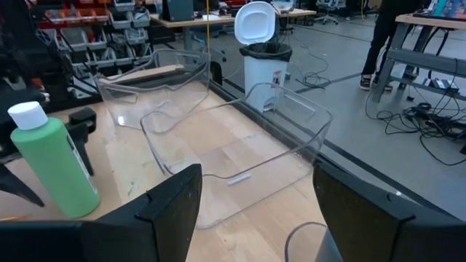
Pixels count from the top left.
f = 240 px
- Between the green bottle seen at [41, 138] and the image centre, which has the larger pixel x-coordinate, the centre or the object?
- The centre.
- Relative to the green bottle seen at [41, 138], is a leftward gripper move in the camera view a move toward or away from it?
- Toward.
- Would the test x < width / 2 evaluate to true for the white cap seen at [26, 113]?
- Yes.
